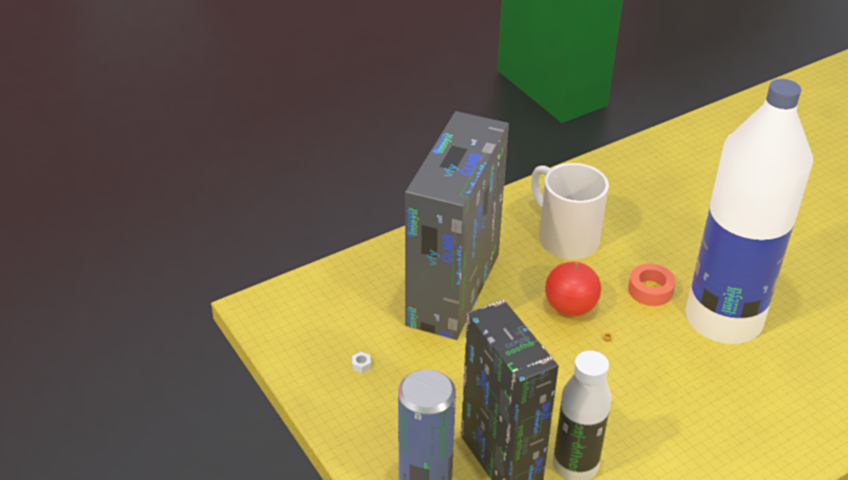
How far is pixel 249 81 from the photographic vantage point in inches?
112.39

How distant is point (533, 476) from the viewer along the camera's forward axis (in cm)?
107.9

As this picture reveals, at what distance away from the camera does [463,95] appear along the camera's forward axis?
9.246 feet

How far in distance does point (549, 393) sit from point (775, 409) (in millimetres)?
315

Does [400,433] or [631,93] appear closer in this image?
[400,433]

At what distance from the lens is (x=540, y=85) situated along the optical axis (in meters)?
2.751

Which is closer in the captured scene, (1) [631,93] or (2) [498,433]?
(2) [498,433]

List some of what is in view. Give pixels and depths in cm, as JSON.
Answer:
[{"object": "bottle", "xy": [750, 219], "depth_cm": 113.6}]

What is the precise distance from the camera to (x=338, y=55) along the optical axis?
116.20 inches

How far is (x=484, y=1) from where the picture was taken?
317.3 centimetres

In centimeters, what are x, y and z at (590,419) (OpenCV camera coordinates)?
(15.5, 16.7, 104.6)

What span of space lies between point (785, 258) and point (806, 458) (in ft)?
1.000

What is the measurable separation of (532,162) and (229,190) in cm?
69.9

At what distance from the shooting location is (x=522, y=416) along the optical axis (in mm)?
1005

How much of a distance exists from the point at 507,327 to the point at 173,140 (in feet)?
5.918

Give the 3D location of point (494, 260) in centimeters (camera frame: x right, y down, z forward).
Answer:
(8.4, 2.4, 134.0)

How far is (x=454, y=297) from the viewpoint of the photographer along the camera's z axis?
1208 millimetres
